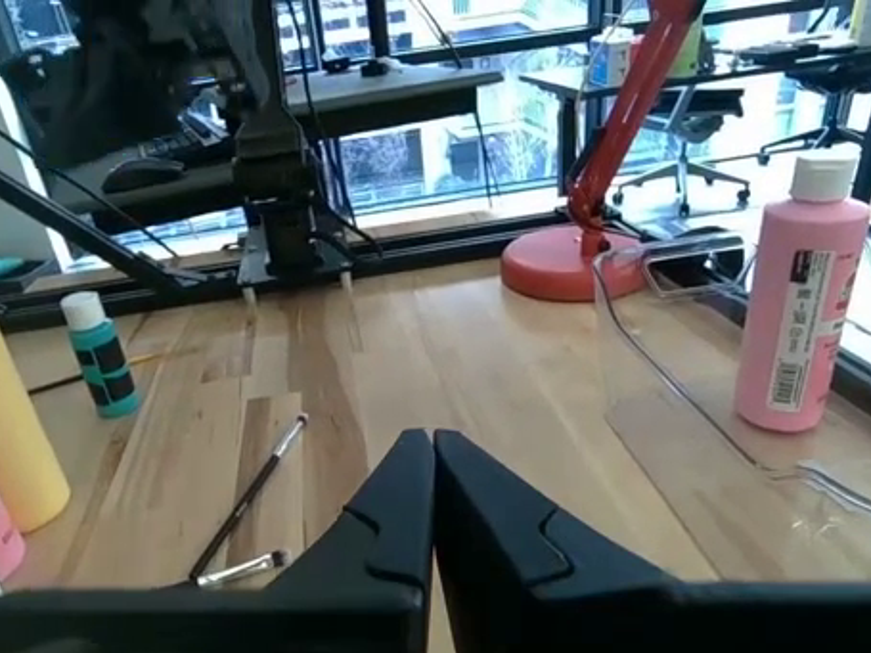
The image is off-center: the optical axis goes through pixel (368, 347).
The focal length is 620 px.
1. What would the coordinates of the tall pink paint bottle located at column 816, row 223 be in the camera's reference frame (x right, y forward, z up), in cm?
22.9, 32.3, 6.4
